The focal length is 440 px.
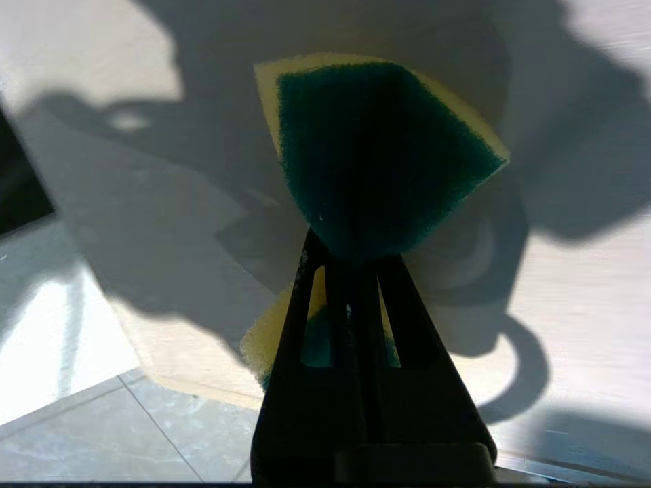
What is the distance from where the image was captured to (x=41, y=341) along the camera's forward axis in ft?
0.77

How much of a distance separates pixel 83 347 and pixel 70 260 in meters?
0.05

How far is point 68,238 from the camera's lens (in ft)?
0.70

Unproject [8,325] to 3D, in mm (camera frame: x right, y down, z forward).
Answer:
(-170, 44, 227)

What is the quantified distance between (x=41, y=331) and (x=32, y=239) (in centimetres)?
5.5

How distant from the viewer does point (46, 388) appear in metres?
0.25

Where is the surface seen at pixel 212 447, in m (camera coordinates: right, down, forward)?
(-0.379, 0.682, 1.446)

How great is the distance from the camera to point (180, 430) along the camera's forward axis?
1.40m

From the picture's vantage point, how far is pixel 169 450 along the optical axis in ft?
4.63

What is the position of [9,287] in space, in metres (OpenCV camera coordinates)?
(-0.163, 0.022, 0.220)

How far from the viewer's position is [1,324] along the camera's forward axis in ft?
0.74

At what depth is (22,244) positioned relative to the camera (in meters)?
0.21

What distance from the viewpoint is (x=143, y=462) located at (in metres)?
1.40

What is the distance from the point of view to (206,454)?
56.97 inches
